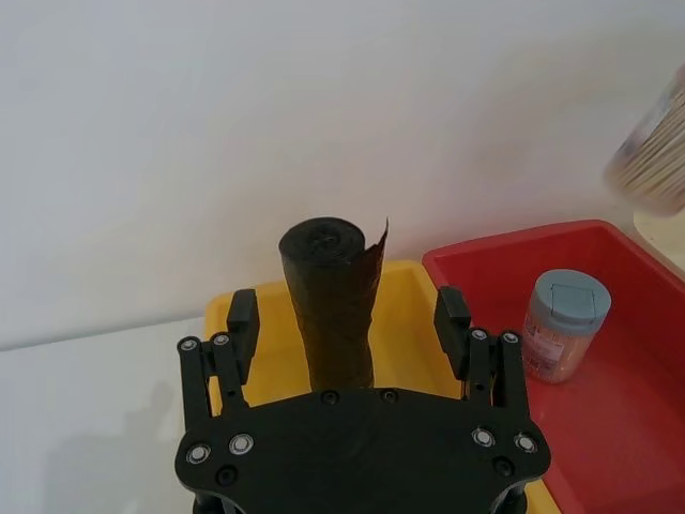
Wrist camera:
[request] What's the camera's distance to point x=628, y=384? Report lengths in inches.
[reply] 13.5
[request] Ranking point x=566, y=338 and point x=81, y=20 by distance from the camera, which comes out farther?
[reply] point x=566, y=338
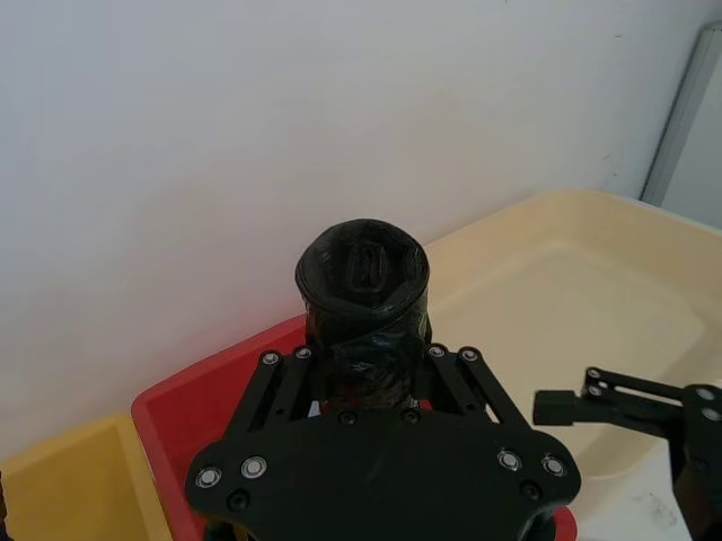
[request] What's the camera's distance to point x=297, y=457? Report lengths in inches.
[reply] 4.5
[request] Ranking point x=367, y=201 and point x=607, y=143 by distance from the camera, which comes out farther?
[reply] point x=607, y=143
